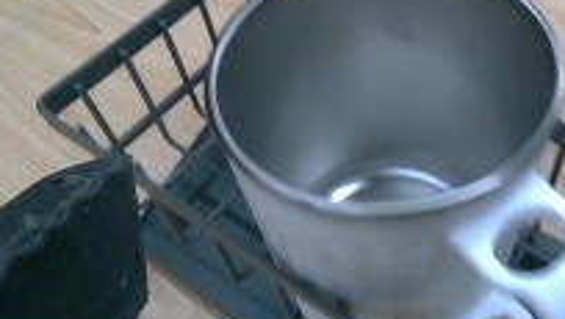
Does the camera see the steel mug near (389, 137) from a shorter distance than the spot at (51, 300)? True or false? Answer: false
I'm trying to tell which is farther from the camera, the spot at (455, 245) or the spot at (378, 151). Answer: the spot at (378, 151)
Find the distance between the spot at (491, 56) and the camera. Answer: 17 cm
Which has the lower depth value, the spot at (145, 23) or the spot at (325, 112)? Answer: the spot at (325, 112)
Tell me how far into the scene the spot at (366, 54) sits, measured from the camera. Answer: 19 cm
